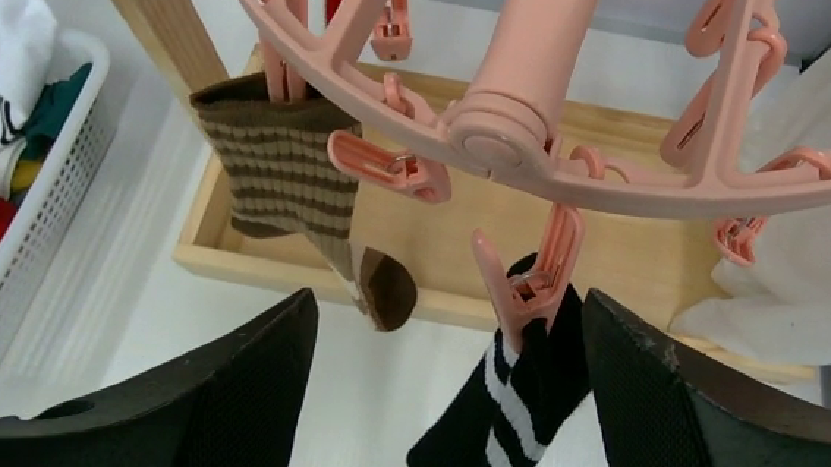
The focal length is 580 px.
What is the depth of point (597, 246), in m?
0.57
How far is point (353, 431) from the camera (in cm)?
49.9
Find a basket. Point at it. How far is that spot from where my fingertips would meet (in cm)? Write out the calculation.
Where the fingertips would meet: pixel (447, 298), depth ≈ 14.9 cm
Basket: pixel (27, 251), depth ≈ 47.8 cm
Forward = object depth − fingertip depth = 47.8 − 14.9 = 32.9 cm
Right of the fingertips ≈ -36.2 cm
Down from the fingertips ≈ 0.6 cm
Straight-line distance = √(forward² + right² + down²) = √(32.9² + (-36.2)² + 0.6²) = 48.9 cm
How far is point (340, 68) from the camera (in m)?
0.16
